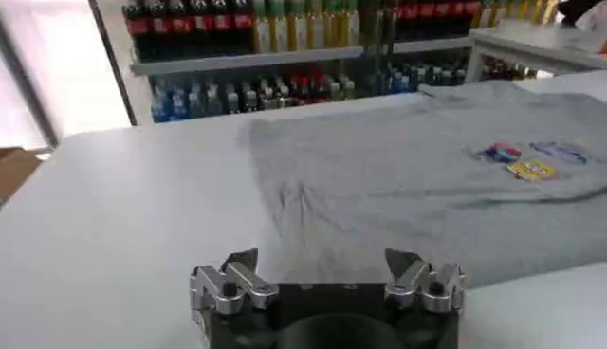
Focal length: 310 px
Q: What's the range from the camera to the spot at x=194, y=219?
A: 0.302 m
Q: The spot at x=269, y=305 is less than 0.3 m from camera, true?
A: Yes
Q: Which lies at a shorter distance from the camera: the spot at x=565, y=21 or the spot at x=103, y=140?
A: The spot at x=103, y=140
